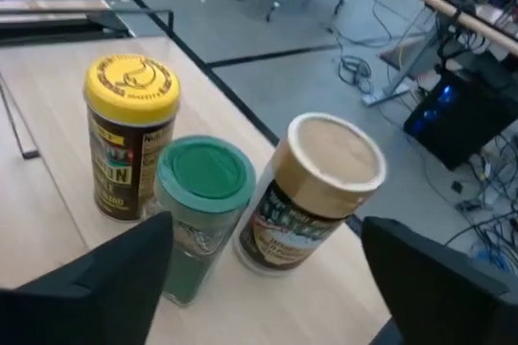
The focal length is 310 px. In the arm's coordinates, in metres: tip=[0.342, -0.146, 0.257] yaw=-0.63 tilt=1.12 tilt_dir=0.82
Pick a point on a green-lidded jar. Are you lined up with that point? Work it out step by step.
Green-lidded jar: at (205, 175)
Going straight down, the gripper lands at: (210, 329)
Gap right in the image ≈ -0.022 m
Gap up in the image ≈ 0.032 m
Image right, in the arm's axes = (cos(yaw), sin(yaw)) = (cos(-0.63), sin(-0.63)) = (0.808, -0.589)
Image up, in the arm's axes = (-sin(yaw), cos(yaw)) = (0.589, 0.808)
Move = gap right × image right + gap up × image up = -0.022 × (0.808, -0.589) + 0.032 × (0.589, 0.808) = (0.001, 0.039) m
New position = tip + move = (0.342, -0.146) + (0.001, 0.039) = (0.343, -0.107) m
Length of the move = √(0.001² + 0.039²) = 0.039 m
Lined up (within 0.02 m)? 0.039 ≥ 0.02, so no
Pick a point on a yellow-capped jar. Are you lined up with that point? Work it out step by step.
Yellow-capped jar: at (130, 82)
Going straight down, the gripper lands at: (210, 329)
Gap right in the image ≈ -0.066 m
Gap up in the image ≈ 0.080 m
Image right, in the arm's axes = (cos(yaw), sin(yaw)) = (cos(-0.63), sin(-0.63)) = (0.808, -0.589)
Image up, in the arm's axes = (-sin(yaw), cos(yaw)) = (0.589, 0.808)
Move = gap right × image right + gap up × image up = -0.066 × (0.808, -0.589) + 0.080 × (0.589, 0.808) = (-0.006, 0.104) m
New position = tip + move = (0.342, -0.146) + (-0.006, 0.104) = (0.336, -0.042) m
Length of the move = √((-0.006)² + 0.104²) = 0.104 m
Lined up (within 0.02 m)? 0.104 ≥ 0.02, so no
